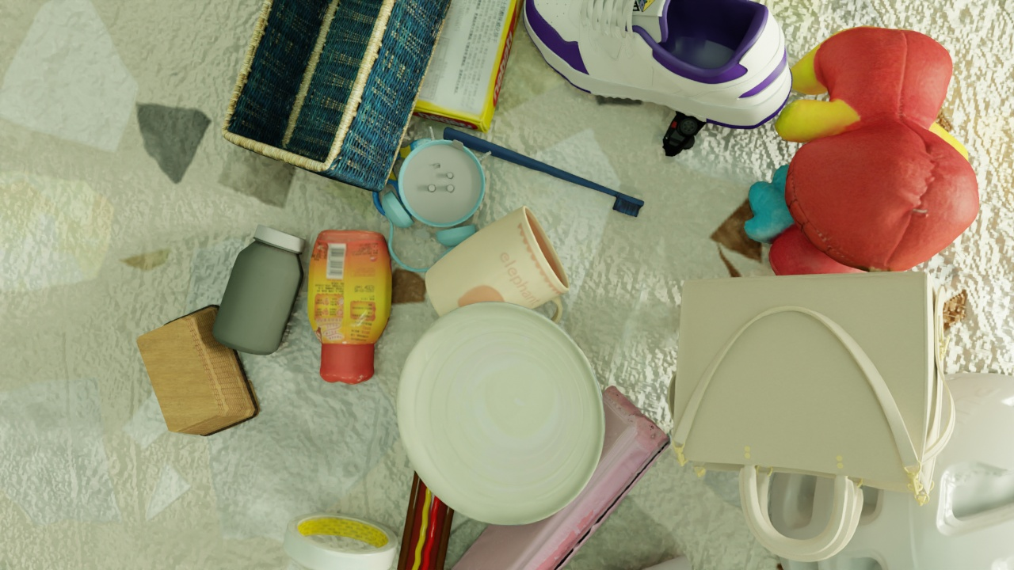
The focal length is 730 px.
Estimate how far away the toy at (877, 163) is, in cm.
55.4
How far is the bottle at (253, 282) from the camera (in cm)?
64.6
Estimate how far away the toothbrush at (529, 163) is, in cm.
64.8
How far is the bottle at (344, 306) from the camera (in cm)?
64.3
